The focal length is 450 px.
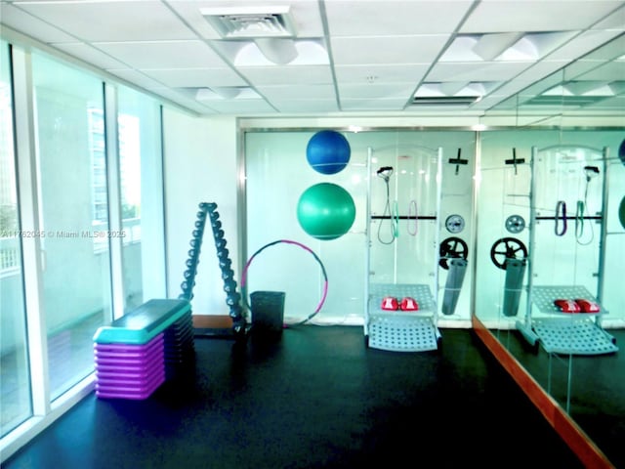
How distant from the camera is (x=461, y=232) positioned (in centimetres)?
551

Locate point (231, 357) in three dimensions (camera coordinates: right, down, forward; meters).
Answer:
(-0.84, 1.27, 4.64)

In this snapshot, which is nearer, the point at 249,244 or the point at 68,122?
the point at 68,122

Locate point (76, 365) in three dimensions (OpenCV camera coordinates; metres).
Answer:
(-2.14, 1.19, 4.05)

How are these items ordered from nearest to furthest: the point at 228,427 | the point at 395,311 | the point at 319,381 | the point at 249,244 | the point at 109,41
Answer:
the point at 109,41
the point at 228,427
the point at 319,381
the point at 395,311
the point at 249,244

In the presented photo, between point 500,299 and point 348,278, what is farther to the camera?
point 348,278

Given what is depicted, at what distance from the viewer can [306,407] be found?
3557mm

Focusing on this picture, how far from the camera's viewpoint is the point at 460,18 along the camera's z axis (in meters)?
2.35

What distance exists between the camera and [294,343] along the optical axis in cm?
505

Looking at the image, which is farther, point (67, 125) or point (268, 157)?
point (268, 157)

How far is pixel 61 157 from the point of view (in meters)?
3.66

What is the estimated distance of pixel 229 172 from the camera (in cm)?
541

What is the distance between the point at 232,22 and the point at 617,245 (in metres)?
2.76

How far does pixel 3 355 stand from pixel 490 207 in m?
4.94

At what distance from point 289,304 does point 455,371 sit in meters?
2.28

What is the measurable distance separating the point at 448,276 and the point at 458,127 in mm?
1791

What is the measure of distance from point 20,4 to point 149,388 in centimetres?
289

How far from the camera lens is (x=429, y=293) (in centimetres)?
518

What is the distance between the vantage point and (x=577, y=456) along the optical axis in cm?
286

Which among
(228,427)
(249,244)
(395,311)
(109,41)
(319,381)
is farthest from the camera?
(249,244)

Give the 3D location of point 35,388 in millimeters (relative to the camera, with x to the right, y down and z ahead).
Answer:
(-1977, 1099, 3195)

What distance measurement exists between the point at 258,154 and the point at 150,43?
2.88 metres

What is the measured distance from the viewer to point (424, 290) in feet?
17.2
